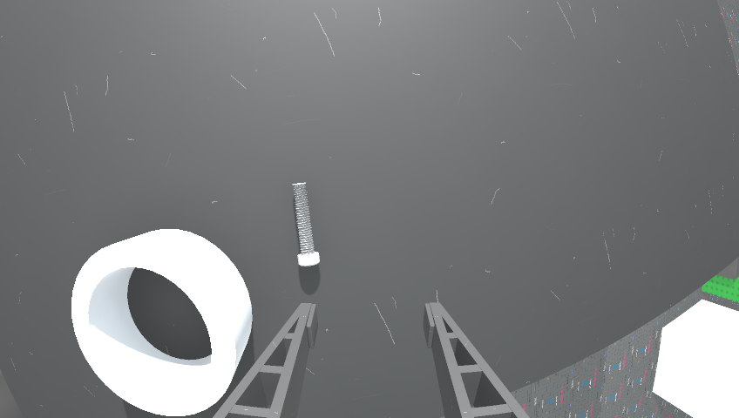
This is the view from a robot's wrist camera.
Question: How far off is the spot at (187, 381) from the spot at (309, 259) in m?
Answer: 0.105m

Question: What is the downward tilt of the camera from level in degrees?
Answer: 81 deg

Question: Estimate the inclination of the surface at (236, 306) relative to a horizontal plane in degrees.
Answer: 90 deg

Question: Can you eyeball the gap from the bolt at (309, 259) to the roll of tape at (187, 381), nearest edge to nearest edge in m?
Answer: 0.037m

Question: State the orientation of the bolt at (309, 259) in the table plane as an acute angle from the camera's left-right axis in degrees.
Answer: 84 deg

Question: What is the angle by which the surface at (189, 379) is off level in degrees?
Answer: 90 deg

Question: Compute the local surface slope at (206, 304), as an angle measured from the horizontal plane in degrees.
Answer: 0 deg

